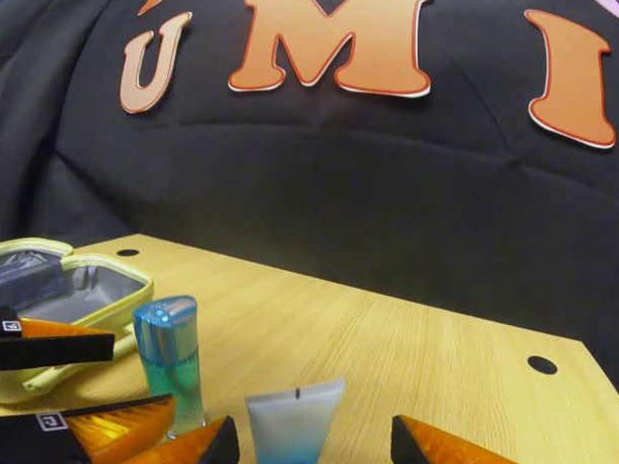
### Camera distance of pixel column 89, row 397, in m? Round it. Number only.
0.22

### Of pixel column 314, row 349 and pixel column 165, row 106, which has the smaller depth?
pixel column 314, row 349

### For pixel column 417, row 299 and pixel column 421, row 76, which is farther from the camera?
pixel column 417, row 299

